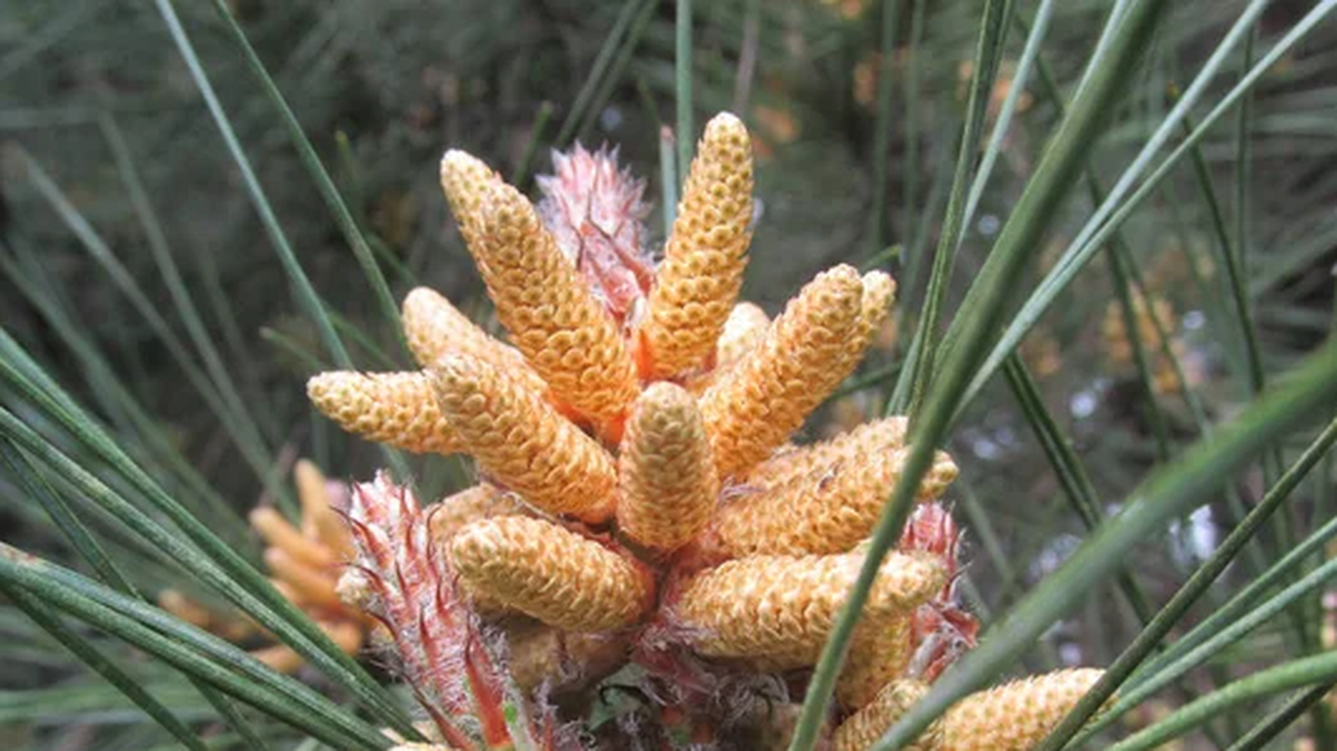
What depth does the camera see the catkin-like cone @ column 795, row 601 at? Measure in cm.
15.3
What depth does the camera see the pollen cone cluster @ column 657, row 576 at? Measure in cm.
17.3
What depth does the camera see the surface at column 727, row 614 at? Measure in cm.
15.9
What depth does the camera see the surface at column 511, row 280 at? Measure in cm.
16.2
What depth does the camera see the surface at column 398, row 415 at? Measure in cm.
17.3
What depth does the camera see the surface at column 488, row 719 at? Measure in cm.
16.4
